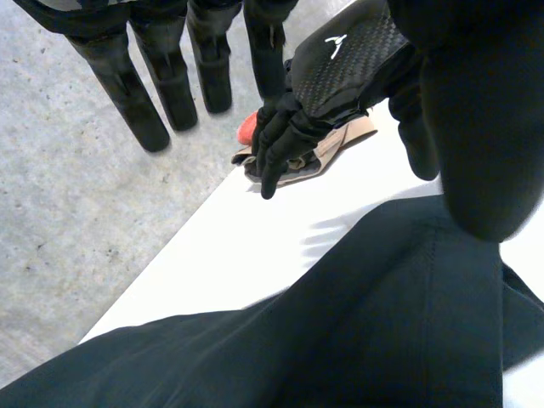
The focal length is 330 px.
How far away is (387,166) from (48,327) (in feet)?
1.981

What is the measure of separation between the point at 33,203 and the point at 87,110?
0.716 feet

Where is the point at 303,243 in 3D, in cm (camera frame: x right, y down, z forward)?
(3.5, 4.2, 38.2)

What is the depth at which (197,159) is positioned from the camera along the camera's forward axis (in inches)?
33.60

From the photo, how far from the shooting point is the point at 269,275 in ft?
1.221

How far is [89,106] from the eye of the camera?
26.95 inches

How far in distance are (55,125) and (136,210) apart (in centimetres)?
22.0

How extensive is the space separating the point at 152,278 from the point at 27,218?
0.236 metres

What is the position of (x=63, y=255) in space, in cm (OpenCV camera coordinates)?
(-38.0, 8.8, 60.1)

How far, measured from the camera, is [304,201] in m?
0.467

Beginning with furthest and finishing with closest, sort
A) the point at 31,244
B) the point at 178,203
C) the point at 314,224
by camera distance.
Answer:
1. the point at 178,203
2. the point at 31,244
3. the point at 314,224

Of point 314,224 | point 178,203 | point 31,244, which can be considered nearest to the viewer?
point 314,224

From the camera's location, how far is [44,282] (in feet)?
1.883

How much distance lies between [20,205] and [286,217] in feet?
1.534

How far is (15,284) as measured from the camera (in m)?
0.546

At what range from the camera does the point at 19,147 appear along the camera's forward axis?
58.6cm

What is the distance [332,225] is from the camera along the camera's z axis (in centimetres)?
37.4

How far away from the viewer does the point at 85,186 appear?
64.9 cm

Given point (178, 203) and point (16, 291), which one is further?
point (178, 203)

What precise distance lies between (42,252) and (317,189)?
490 mm

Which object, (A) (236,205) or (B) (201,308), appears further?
(A) (236,205)

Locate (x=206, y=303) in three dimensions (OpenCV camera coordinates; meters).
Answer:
(-0.081, 0.119, 0.410)

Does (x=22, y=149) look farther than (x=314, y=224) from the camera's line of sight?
Yes
